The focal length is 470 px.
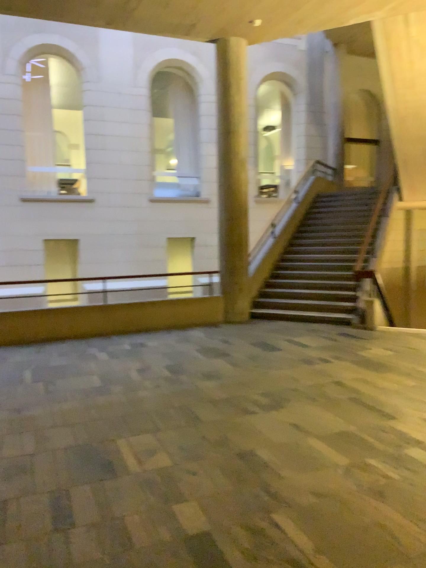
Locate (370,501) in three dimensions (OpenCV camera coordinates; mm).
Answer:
(913, 1289, 2738)

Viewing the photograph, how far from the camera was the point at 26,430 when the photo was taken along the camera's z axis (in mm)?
3797

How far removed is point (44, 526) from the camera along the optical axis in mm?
2551

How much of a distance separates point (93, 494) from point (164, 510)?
473 mm

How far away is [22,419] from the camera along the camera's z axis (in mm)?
4031

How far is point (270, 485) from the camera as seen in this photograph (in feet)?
9.54

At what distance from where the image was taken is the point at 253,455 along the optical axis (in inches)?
131

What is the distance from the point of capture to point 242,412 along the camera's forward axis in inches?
162

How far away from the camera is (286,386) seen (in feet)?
15.6

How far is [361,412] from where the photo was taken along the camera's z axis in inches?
160

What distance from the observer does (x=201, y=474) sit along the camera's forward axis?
10.0 feet

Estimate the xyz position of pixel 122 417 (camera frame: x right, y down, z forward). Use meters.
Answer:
(-0.77, 1.19, 4.05)

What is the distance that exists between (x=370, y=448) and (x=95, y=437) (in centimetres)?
205

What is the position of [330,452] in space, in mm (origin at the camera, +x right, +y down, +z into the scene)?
(835, 1233, 3348)
